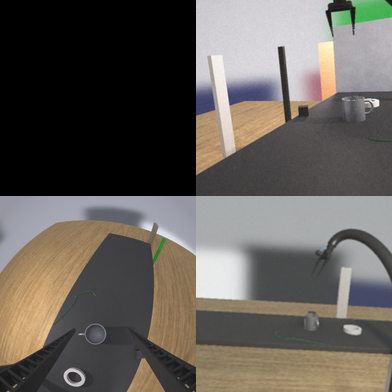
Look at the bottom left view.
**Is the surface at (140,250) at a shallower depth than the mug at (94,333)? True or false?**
false

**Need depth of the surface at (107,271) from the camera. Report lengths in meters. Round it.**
From the viewpoint of this photo, the surface at (107,271) is 0.61 m away.

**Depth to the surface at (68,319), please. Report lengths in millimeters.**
The z-distance from the camera to the surface at (68,319) is 459 mm.

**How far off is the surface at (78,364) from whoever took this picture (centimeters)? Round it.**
The estimated depth of the surface at (78,364) from the camera is 34 cm.

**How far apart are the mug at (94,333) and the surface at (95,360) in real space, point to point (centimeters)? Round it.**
The distance separating the mug at (94,333) and the surface at (95,360) is roughly 14 cm.

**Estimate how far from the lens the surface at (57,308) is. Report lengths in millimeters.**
The range from the camera to the surface at (57,308) is 1365 mm.

